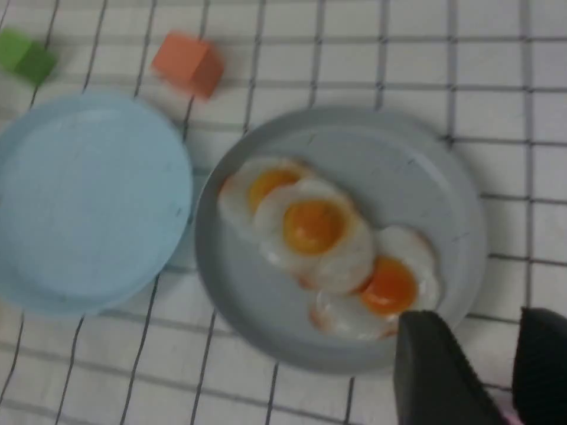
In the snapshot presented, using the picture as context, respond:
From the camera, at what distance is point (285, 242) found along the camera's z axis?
348 mm

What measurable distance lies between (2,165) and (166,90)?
5.78 inches

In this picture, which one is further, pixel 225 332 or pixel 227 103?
pixel 227 103

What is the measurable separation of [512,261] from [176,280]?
0.720 feet

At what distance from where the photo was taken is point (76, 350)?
37.3 centimetres

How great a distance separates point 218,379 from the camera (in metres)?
0.348

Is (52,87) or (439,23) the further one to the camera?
(52,87)

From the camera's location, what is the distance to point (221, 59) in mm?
426

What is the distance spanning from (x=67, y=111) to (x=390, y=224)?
271mm

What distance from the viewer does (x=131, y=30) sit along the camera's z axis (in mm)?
454

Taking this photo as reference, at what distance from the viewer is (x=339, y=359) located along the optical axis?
0.328 m

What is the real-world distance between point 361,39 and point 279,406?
0.879 feet

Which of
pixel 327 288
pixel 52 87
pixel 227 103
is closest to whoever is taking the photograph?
pixel 327 288

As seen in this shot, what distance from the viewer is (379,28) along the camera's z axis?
0.405 meters

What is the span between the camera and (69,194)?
0.412 metres

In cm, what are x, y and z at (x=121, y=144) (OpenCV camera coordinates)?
(-12.7, -5.3, 41.6)

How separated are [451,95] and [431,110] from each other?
1.7 cm

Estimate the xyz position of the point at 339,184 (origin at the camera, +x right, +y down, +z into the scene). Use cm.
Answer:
(3.9, -1.9, 37.0)

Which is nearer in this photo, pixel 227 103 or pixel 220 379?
pixel 220 379

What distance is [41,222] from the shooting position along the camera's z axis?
41.0 centimetres

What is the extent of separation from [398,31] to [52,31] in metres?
0.298

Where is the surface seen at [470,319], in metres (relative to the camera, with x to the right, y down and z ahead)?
(0.113, 0.065, 0.329)

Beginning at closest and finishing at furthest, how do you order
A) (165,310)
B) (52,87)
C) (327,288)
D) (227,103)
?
(327,288) < (165,310) < (227,103) < (52,87)
